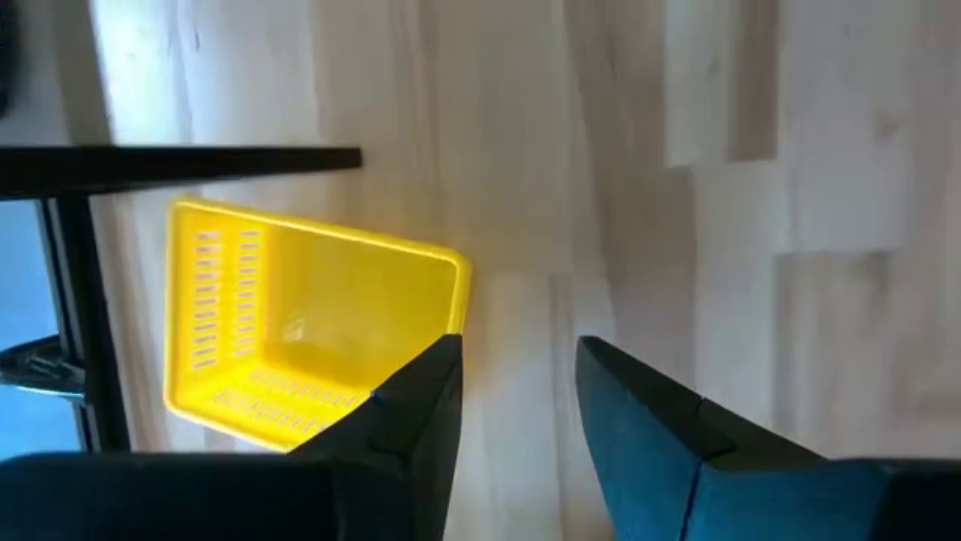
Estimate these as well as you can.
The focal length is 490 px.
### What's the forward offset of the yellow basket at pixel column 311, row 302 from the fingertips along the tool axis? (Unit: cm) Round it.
16

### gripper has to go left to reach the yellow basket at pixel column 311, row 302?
yes

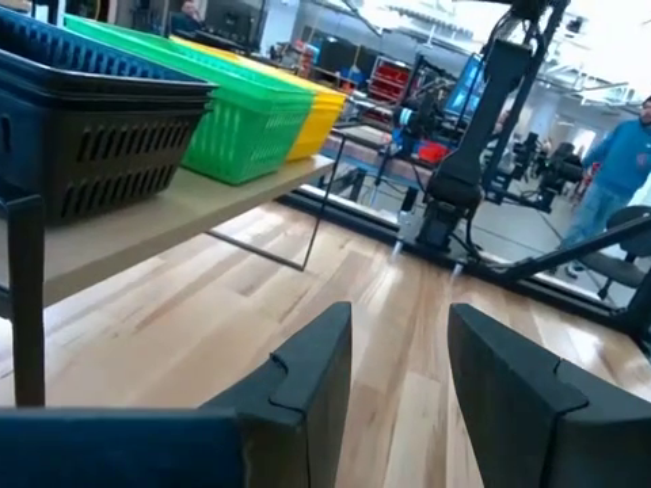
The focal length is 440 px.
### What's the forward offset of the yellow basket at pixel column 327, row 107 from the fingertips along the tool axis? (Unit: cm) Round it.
35

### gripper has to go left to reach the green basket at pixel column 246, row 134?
yes

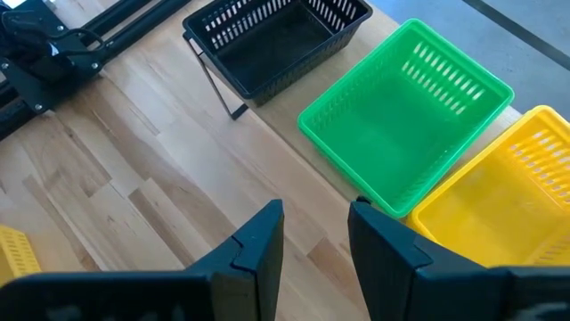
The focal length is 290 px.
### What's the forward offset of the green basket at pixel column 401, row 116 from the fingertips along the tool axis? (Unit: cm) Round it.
20

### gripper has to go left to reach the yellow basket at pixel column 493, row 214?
no

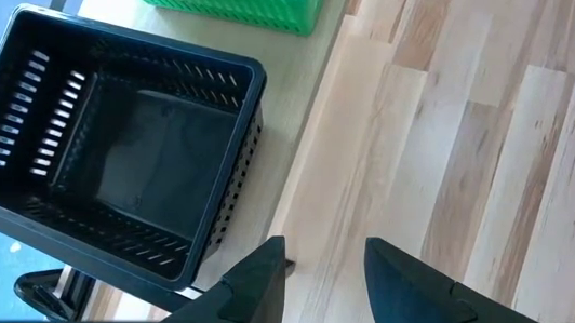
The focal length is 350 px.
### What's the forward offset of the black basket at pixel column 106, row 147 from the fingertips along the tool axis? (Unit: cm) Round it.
13

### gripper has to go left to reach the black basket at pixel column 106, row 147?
yes

